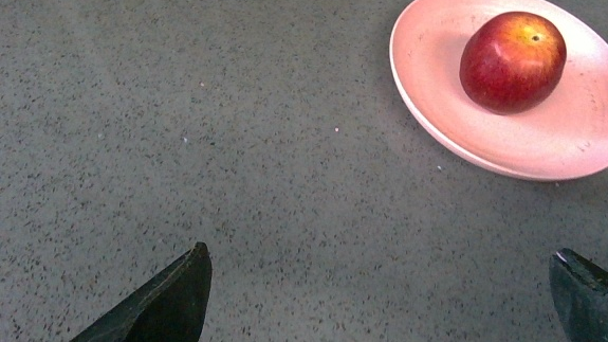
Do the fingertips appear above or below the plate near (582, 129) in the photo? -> Below
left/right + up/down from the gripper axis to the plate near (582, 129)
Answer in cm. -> Right by 20.6 cm, down by 8.2 cm
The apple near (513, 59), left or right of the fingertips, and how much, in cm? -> Right by 12.3 cm
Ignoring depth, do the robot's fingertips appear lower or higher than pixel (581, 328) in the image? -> Higher
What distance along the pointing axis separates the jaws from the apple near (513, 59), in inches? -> Approximately 9.3 in
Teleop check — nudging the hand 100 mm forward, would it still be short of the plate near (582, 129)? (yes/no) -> Yes
